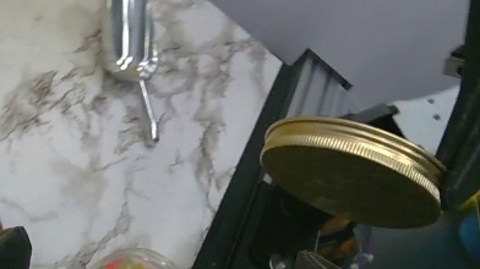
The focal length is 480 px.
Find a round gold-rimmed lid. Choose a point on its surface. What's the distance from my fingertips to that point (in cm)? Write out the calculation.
Where the fingertips would meet: pixel (159, 263), depth ~ 14.9 cm
Round gold-rimmed lid: pixel (352, 169), depth ~ 19.3 cm
Ahead = object depth - fingertip depth = 19.3 - 14.9 = 4.4 cm
Right of the fingertips ~ 7.6 cm
Down from the fingertips ~ -3.2 cm
Distance = sqrt(ahead**2 + right**2 + down**2) = sqrt(4.4**2 + 7.6**2 + (-3.2)**2) = 9.3 cm
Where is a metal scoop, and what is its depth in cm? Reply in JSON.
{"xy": [129, 26], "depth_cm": 48.1}
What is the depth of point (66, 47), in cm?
48.3
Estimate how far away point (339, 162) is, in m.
0.19
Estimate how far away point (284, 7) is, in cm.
69.0
